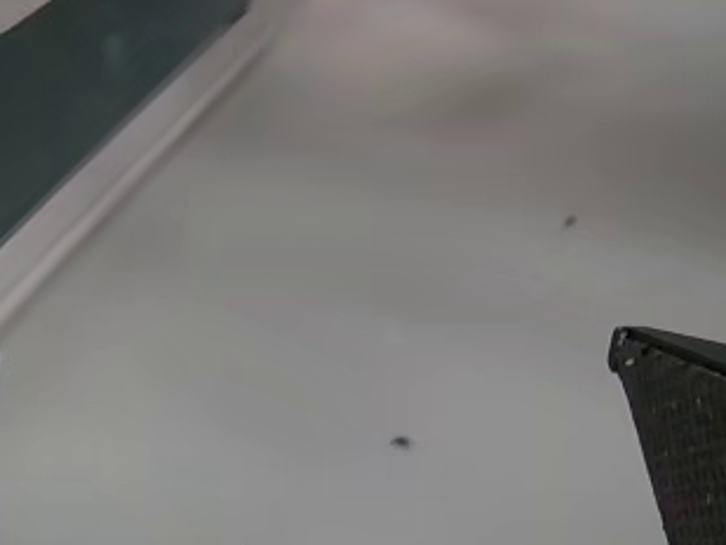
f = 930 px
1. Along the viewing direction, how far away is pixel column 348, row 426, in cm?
Looks like 28.3 centimeters.
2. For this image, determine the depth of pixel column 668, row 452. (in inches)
Approximately 3.9 inches.
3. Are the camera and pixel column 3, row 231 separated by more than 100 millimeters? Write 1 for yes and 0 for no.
1
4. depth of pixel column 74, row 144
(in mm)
Its depth is about 294 millimeters.
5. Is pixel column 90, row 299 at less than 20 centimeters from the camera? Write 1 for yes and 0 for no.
0
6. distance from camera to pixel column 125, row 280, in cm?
Around 30.7 centimeters.
